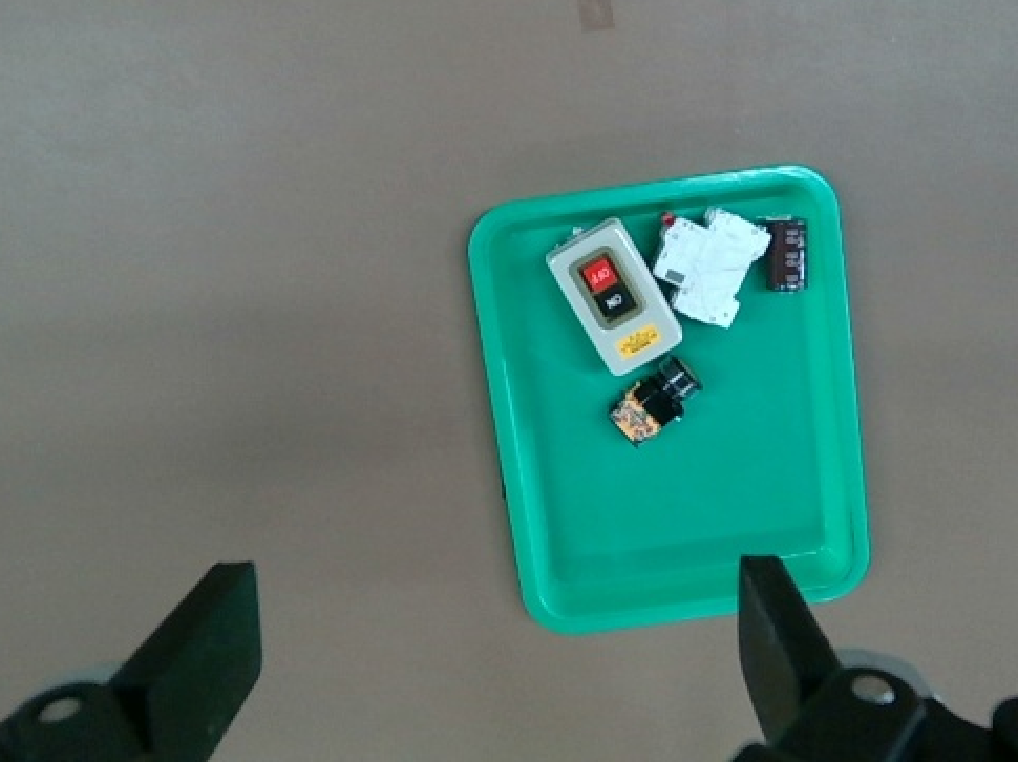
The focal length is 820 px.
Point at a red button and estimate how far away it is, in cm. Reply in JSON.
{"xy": [597, 273], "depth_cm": 55.2}
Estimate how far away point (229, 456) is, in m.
0.624
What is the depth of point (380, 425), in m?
0.620
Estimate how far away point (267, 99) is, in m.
0.585
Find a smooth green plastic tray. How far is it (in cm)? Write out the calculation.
Location: (628, 536)
Edges: (647, 183), (705, 615)
Size in the image = √((705 - 647)² + (615 - 183)²) = 436 px
True size ≈ 32.8 cm
Depth = focal length · true size / size in the image = 820 · 32.8 / 436 = 61.7 cm
